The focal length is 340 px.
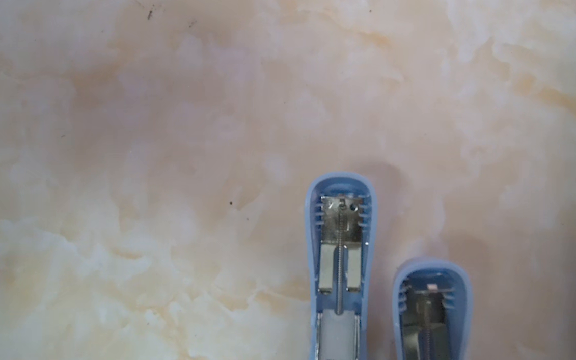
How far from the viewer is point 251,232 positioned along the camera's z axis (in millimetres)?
166

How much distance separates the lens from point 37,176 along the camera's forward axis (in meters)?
0.196

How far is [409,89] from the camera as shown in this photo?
0.173m

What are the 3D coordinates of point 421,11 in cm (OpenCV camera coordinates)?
(7.4, -8.6, 18.6)

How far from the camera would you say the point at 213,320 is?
0.157 meters

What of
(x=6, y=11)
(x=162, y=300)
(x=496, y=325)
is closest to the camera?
(x=496, y=325)

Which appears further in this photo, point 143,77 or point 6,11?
point 6,11

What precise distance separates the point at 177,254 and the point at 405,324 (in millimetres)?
109

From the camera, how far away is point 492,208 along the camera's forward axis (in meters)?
0.148

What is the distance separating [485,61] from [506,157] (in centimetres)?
5.0

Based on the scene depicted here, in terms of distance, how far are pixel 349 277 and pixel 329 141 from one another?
6.8 centimetres

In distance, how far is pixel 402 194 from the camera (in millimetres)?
158

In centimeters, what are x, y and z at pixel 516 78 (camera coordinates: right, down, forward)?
(11.7, -4.9, 16.5)

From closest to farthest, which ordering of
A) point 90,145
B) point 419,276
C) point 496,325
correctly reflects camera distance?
point 419,276, point 496,325, point 90,145

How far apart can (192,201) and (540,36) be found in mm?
197

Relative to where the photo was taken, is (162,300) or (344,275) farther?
(162,300)

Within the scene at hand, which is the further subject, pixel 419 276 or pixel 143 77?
pixel 143 77

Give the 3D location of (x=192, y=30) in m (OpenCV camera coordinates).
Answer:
(-0.052, -0.077, 0.207)

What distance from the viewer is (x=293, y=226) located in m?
0.163

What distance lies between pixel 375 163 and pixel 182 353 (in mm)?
121

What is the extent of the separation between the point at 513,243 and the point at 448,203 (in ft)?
0.109

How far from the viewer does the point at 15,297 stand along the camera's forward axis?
7.01 inches

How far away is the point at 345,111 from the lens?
17.6 cm
